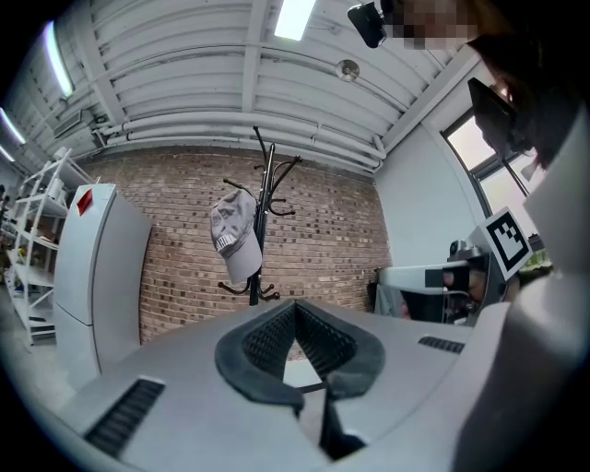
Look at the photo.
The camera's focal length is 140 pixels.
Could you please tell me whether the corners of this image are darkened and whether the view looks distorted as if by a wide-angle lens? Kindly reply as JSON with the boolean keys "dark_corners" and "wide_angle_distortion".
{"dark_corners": true, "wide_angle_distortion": true}
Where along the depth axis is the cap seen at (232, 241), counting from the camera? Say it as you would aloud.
thirty-five centimetres
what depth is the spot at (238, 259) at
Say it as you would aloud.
thirty-five centimetres
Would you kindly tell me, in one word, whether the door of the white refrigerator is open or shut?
Shut
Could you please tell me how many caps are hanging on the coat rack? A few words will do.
Just one cap.
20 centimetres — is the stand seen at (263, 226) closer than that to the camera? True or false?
false
